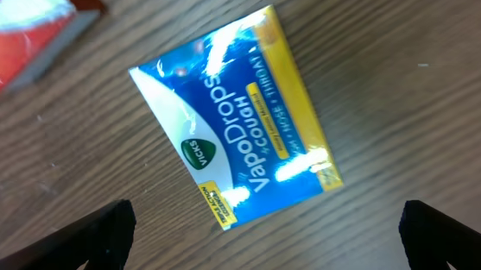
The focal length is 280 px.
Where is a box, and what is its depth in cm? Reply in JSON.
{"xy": [223, 89], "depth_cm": 14.7}
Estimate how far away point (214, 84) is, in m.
0.147
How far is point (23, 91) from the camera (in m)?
0.176
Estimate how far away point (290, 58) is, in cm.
14.3
